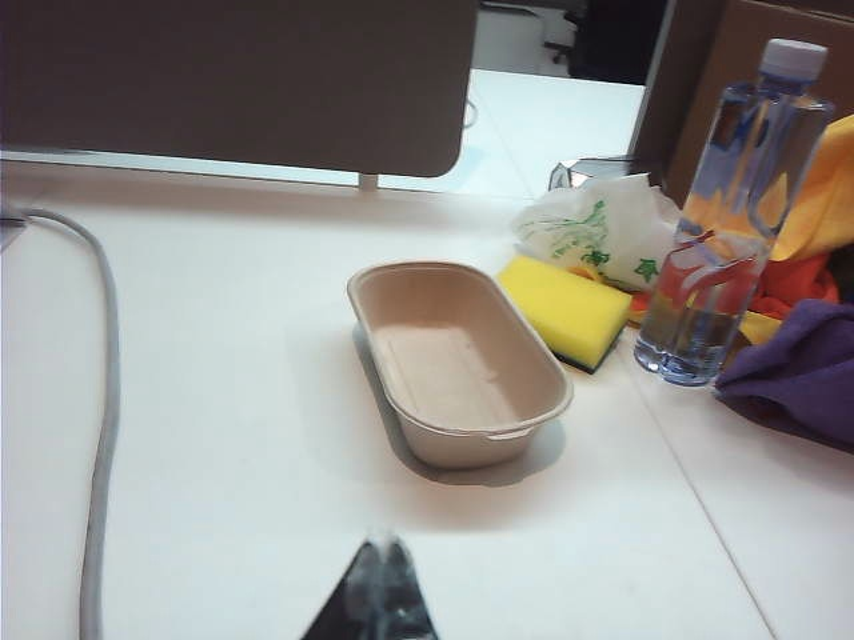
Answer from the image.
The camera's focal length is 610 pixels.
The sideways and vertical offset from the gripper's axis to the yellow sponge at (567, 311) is 10.2 cm right and 15.3 cm down.
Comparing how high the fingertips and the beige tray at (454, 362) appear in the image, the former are lower.
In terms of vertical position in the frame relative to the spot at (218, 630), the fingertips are further up.
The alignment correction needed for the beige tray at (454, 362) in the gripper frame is 1.7 cm right and 17.7 cm down.
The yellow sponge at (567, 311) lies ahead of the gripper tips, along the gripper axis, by 33.2 cm.
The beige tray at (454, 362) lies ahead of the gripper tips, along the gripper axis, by 29.8 cm.
